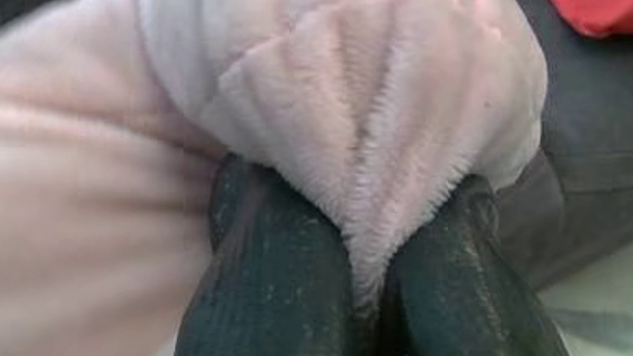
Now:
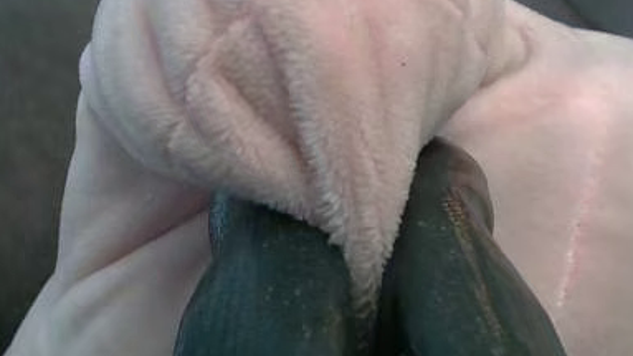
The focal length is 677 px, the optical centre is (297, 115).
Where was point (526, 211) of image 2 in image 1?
hidden
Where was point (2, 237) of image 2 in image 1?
out of view
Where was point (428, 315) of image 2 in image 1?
on the gripper
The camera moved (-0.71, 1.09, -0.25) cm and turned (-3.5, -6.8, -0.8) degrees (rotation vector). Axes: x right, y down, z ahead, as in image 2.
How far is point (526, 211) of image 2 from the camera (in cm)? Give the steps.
In image 1: hidden, so can't triangulate
Depth by eye ~ 10.4 cm
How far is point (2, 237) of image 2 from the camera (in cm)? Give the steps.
In image 1: out of view, so can't triangulate
Depth by eye ~ 36.9 cm
